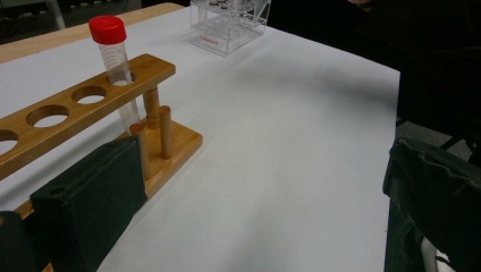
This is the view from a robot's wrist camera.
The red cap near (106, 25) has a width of 0.019 m.
